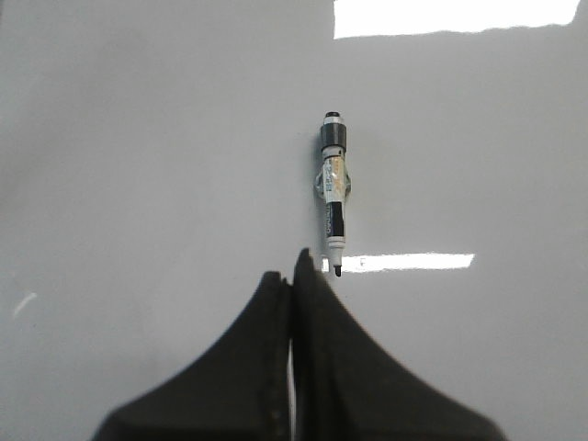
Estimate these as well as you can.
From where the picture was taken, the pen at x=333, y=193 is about 35.2 centimeters away.
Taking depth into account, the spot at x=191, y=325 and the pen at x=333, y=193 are 15.5 centimeters apart.
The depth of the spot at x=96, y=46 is 39.9 centimeters.
